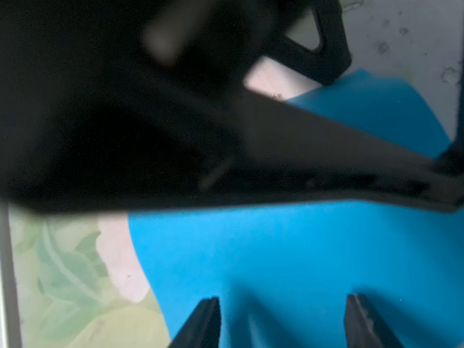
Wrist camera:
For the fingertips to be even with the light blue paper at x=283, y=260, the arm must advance 17 mm.
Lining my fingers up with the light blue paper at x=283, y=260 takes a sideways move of 3 mm right.
